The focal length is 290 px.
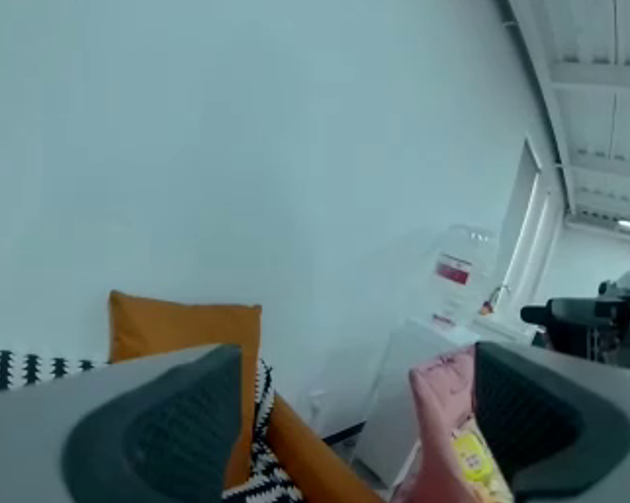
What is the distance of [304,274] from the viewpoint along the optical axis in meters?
0.97

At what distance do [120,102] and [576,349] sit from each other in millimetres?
878

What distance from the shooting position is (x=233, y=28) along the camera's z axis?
58.7 centimetres

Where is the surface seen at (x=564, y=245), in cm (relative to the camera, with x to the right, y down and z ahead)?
(475.4, 4.4, 452.9)

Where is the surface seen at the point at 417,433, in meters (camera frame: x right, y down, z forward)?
(0.423, 0.815, 1.175)

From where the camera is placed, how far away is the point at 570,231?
14.716 feet

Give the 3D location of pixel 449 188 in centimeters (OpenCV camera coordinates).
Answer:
(68.0, -31.0, 137.8)

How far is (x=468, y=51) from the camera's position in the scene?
1.15 metres

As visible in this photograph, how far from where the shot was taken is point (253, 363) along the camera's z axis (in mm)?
786

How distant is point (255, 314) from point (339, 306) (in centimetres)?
39.4

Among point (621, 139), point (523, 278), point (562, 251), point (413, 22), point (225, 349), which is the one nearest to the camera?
point (225, 349)

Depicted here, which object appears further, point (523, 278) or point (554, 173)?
point (523, 278)

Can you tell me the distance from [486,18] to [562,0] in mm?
562

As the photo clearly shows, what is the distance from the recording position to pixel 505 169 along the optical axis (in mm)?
1826

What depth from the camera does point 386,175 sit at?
106.3 cm

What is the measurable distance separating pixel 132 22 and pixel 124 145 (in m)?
0.26

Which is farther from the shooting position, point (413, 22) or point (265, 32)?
point (413, 22)

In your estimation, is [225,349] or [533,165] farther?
[533,165]

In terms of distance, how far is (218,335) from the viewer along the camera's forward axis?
72.5 cm

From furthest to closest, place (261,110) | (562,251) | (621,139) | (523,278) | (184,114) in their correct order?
(562,251), (523,278), (621,139), (261,110), (184,114)

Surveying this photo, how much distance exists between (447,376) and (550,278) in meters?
5.53

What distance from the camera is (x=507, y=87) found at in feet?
4.99

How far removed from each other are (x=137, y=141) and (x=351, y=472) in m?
0.96
